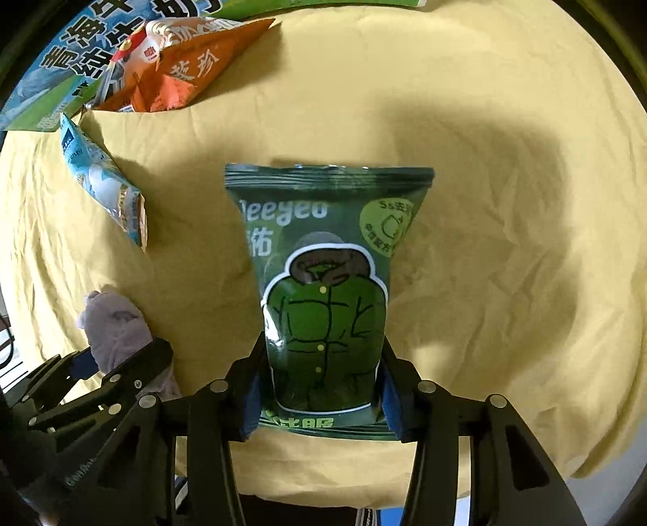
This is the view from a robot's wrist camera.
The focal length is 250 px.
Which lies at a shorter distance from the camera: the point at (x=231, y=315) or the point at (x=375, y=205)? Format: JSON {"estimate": "point at (x=375, y=205)"}
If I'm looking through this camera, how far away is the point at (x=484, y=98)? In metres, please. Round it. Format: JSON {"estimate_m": 0.08}
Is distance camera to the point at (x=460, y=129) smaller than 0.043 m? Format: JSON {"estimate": false}
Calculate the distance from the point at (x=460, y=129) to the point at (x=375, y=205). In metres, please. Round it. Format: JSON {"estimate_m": 0.06}
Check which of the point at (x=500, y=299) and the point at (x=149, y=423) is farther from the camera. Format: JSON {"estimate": "point at (x=500, y=299)"}
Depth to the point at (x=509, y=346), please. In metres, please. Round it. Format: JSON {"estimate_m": 0.11}
